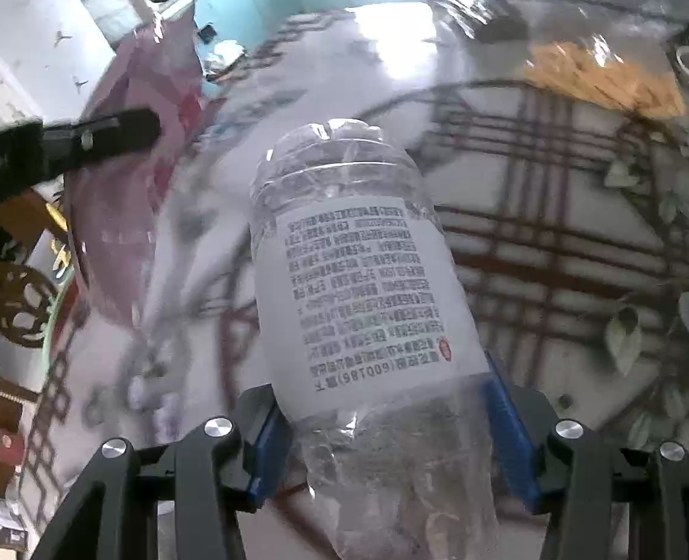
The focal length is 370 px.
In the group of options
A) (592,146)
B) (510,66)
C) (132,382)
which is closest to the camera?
(592,146)

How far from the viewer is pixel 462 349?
0.086 meters

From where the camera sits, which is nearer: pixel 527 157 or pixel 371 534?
pixel 371 534

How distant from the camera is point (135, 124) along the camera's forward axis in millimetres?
124

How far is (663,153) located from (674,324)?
0.160 meters

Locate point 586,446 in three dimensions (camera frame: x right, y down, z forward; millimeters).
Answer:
(51, 38, 62)

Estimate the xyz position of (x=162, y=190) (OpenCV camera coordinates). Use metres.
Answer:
(-0.081, -0.038, 0.145)

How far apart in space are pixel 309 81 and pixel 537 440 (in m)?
0.448

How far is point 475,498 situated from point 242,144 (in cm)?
39.7

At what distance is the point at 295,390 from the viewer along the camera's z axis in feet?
0.287

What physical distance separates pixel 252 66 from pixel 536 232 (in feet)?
1.576

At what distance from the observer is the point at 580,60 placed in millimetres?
239

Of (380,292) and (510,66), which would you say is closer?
(380,292)

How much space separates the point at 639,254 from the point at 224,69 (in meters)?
2.030

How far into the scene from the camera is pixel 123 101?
0.409 ft

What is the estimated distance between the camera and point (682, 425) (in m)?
0.136

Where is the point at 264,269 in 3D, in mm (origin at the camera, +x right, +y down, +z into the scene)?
(-22, -3, 100)

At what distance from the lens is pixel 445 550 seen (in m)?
0.077

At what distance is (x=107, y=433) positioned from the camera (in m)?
0.272

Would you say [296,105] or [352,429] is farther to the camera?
[296,105]

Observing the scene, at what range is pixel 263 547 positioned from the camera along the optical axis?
0.191m

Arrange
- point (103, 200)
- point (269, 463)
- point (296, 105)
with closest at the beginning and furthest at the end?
point (269, 463), point (103, 200), point (296, 105)
